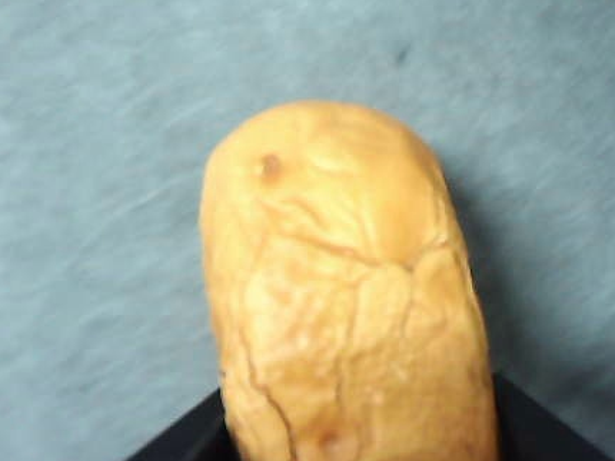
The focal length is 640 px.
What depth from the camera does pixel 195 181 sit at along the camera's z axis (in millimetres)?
154

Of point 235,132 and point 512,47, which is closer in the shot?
point 235,132

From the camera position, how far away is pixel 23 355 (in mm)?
152

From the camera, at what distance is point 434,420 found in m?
0.093

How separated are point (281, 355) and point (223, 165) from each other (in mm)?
36

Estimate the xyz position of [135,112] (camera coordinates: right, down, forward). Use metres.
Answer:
(-0.041, -0.028, 0.159)

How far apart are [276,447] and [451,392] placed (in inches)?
1.05

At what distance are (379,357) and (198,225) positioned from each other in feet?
0.236

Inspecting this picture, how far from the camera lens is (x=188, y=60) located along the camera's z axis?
15.9 cm

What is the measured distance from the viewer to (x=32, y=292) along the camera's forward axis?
15.4 cm

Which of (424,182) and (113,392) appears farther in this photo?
(113,392)

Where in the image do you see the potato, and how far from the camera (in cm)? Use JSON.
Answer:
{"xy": [351, 360], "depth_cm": 9.3}

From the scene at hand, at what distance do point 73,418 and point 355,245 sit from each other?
0.289 ft

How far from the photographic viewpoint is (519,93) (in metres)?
0.149

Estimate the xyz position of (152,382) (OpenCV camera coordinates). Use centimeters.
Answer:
(-3.5, 3.4, 14.8)

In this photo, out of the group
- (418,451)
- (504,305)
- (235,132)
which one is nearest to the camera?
(418,451)

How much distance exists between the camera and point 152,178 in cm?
15.5

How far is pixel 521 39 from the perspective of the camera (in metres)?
0.151
